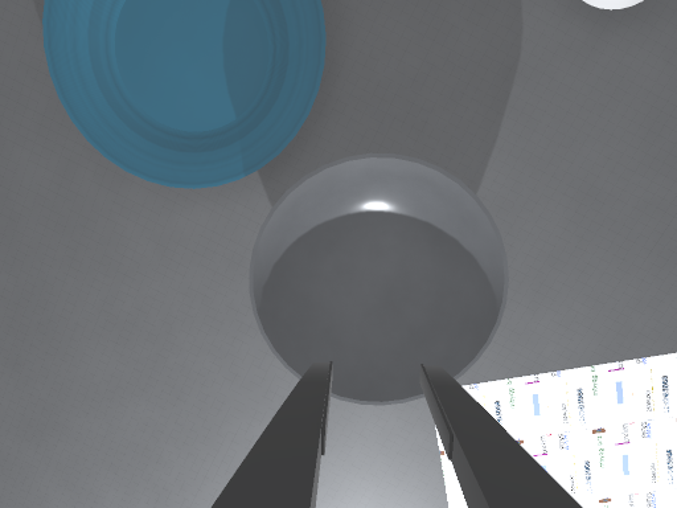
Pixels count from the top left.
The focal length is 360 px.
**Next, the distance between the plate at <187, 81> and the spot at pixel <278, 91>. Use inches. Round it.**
approx 3 inches

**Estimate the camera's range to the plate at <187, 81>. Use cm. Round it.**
About 30 centimetres from the camera.

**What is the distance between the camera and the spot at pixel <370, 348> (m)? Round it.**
It's roughly 0.31 metres from the lens.

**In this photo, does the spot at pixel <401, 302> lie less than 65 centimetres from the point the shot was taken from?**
Yes

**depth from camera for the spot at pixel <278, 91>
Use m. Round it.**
About 0.29 metres from the camera.

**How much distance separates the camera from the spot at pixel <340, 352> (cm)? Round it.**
About 31 centimetres from the camera.

